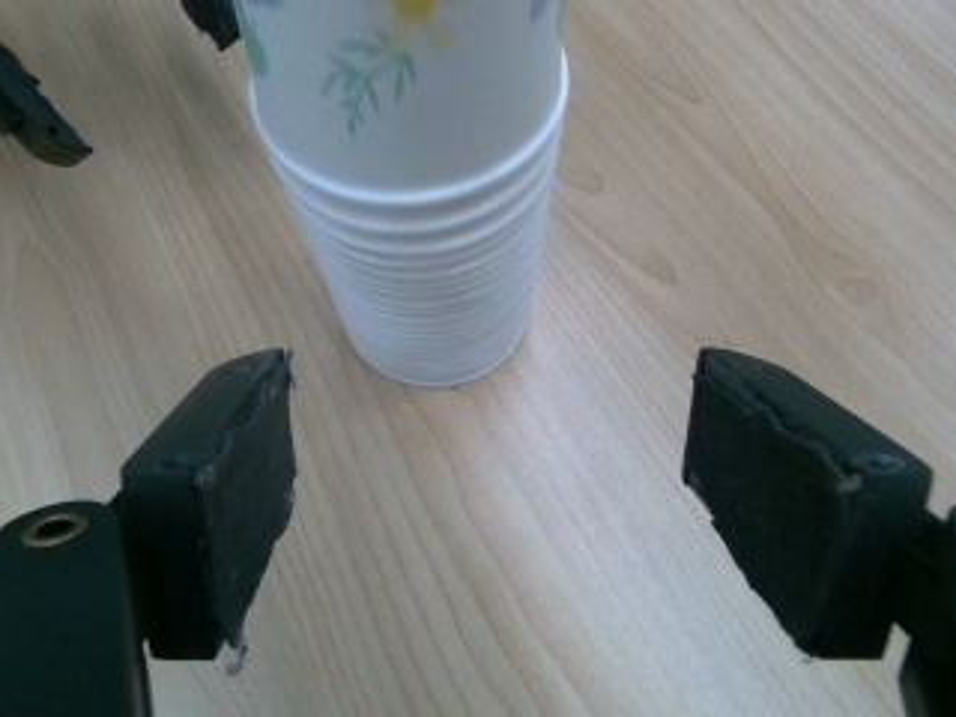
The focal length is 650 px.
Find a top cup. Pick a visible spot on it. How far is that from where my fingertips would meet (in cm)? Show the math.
Where the fingertips would meet: pixel (489, 396), depth ≈ 11.2 cm
Top cup: pixel (404, 85), depth ≈ 11.4 cm
Ahead = object depth - fingertip depth = 11.4 - 11.2 = 0.2 cm
Right of the fingertips ≈ -1.5 cm
Down from the fingertips ≈ -5.5 cm
Total distance = sqrt(ahead^2 + right^2 + down^2) = sqrt(0.2^2 + (-1.5)^2 + (-5.5)^2) = 5.7 cm
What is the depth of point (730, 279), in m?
0.250
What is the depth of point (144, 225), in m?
0.274
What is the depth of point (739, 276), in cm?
25.0
